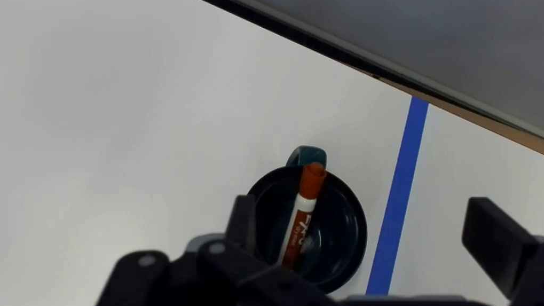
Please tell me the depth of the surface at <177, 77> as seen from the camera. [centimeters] 42.4 cm
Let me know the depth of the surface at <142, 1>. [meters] 0.445 m
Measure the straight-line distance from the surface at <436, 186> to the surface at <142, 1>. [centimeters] 39.3 cm
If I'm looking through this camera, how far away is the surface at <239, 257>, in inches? 4.4 in
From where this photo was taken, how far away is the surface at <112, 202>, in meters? 0.368 m
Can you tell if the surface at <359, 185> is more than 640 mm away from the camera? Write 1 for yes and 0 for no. 0
